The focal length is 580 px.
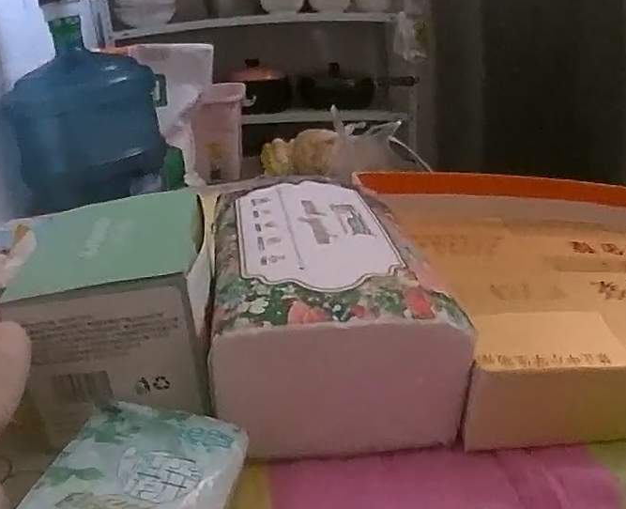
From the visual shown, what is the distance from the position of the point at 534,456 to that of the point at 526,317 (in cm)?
9.6

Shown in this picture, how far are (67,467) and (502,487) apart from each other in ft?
0.470

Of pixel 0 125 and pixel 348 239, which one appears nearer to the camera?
pixel 348 239

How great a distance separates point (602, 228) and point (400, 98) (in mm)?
1691

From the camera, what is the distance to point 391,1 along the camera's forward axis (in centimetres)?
186.6

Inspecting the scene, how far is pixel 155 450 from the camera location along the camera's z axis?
0.504 feet

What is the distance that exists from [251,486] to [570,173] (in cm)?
204.0

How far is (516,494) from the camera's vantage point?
0.589 ft

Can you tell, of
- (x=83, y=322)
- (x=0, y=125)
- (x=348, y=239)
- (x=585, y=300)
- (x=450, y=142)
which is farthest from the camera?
(x=450, y=142)

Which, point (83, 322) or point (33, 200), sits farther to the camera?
point (33, 200)

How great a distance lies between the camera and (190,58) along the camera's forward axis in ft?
4.099

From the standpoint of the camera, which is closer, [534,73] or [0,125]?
[0,125]

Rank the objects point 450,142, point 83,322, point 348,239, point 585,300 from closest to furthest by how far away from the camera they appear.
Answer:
point 83,322 < point 348,239 < point 585,300 < point 450,142

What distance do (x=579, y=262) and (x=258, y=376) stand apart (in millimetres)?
262

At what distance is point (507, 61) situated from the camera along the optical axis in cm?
176.3

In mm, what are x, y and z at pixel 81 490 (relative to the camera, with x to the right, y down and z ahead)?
(-60, 62, 135)

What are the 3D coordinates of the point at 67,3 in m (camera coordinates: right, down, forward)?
(-0.366, -0.443, 0.851)

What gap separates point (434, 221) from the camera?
392 millimetres

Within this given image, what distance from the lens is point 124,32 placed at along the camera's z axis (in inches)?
69.12

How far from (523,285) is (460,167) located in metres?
1.862

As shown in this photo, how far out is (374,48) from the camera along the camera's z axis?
7.012 feet

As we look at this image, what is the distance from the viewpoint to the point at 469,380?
187mm

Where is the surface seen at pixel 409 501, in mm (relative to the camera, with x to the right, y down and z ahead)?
(35, 77, 177)
